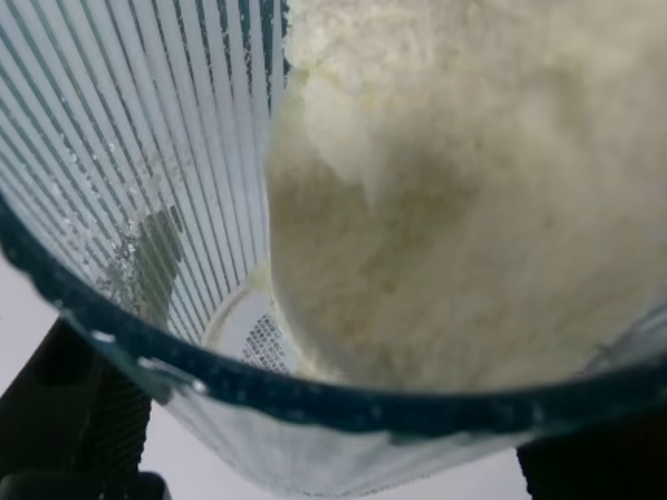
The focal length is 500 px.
What's the depth to the point at (56, 412)?
70 millimeters
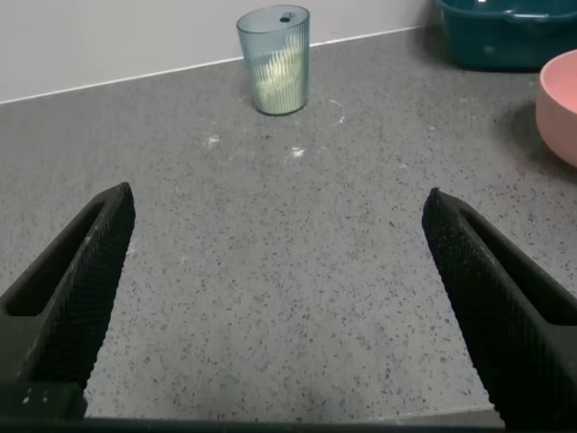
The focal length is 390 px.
What's the depth to the point at (500, 59)?
497 millimeters
